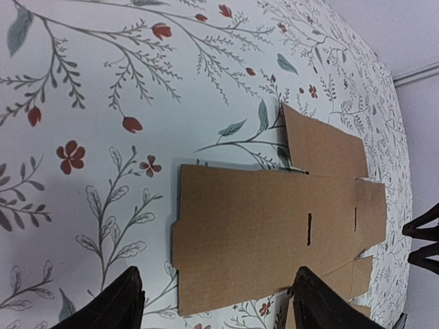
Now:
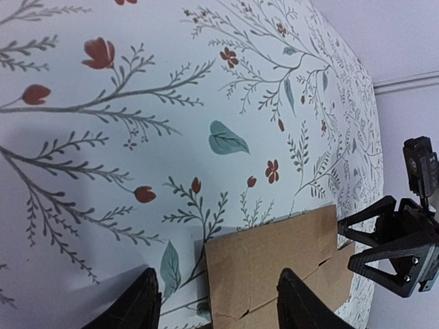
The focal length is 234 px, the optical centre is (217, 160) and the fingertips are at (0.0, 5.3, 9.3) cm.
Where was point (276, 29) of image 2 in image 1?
[306, 18]
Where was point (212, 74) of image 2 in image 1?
[275, 32]
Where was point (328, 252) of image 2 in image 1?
[361, 174]
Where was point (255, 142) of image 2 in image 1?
[301, 72]
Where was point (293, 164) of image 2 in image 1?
[326, 94]
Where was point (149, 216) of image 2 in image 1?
[253, 82]
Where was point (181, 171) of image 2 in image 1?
[266, 68]
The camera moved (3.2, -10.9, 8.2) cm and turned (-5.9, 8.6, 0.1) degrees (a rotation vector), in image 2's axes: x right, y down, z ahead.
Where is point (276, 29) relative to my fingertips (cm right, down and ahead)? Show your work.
Match in image 1: (306, 18)
Lens distortion: too large to triangulate
Estimated depth ~ 18.1 cm
Right of the camera ~ 5.2 cm
Down from the camera ~ -11.7 cm
From the fingertips = (right, down, depth) - fingertips = (5.2, -11.7, 18.1) - (0.0, 5.3, 9.3) = (5.2, -17.0, 8.8) cm
Between the fingers? no
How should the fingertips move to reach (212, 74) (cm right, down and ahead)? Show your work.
Match in image 1: (275, 32)
Lens distortion: too large to triangulate
Estimated depth ~ 12.8 cm
Right of the camera ~ -0.3 cm
Down from the camera ~ -5.0 cm
From the fingertips = (right, down, depth) - fingertips = (-0.3, -5.0, 12.8) - (0.0, 5.3, 9.3) = (-0.3, -10.3, 3.5) cm
Between the fingers? no
